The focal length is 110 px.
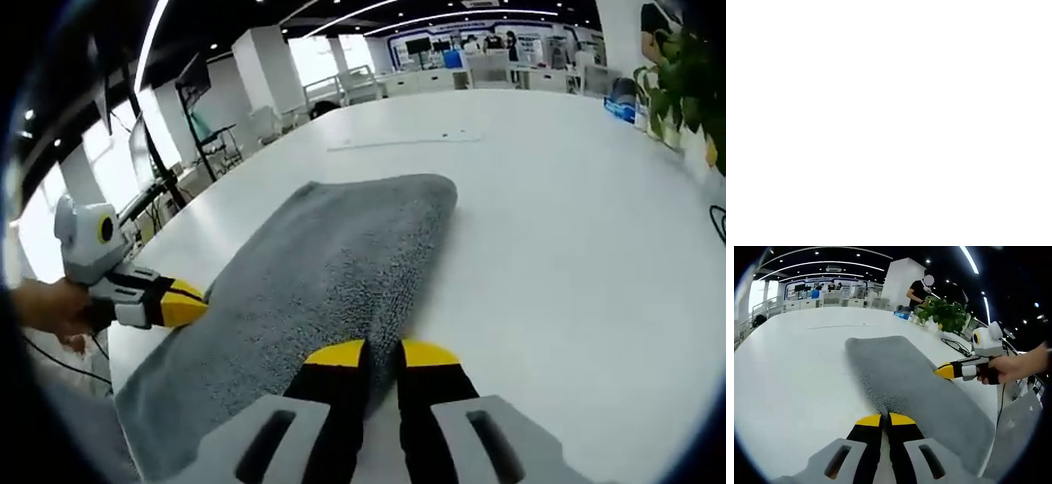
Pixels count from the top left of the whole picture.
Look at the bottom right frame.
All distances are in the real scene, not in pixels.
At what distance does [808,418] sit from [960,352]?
703 millimetres

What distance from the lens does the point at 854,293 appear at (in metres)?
2.667

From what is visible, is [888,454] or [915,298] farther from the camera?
[915,298]

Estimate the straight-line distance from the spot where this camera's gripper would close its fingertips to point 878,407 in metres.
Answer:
0.011

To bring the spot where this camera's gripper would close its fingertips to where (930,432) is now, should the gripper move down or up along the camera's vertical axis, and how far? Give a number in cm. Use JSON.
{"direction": "down", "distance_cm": 3.1}

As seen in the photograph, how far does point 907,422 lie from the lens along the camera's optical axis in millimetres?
85

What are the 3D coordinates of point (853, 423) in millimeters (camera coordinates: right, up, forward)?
(-42, -67, 107)

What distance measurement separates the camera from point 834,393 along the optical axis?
0.130 metres

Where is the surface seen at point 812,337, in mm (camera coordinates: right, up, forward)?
(-219, 82, 232)

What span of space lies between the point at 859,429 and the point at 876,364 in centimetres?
13.4

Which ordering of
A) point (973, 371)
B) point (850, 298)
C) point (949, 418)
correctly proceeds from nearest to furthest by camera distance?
point (949, 418) → point (973, 371) → point (850, 298)

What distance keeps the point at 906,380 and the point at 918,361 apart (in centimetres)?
7.9

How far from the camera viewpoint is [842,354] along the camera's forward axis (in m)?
0.208

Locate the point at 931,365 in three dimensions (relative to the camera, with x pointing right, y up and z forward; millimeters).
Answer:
(99, 3, 239)

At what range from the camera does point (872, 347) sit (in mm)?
239

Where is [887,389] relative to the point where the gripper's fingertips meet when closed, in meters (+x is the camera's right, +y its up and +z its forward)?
(-0.001, 0.018, 0.028)

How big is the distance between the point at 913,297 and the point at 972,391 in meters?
1.583

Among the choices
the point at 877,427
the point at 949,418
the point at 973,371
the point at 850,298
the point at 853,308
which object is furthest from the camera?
the point at 850,298

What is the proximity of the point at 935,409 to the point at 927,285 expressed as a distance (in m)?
1.846

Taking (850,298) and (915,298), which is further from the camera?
(850,298)

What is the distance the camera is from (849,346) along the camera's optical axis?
0.736 feet

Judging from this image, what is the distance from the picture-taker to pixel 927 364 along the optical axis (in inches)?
9.27

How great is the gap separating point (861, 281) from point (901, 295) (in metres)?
3.958

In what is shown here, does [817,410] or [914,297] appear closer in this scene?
[817,410]

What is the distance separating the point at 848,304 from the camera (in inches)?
84.08

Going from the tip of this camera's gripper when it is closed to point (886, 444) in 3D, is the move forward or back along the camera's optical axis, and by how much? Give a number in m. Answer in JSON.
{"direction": "back", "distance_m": 0.031}

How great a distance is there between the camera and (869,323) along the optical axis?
0.450 meters
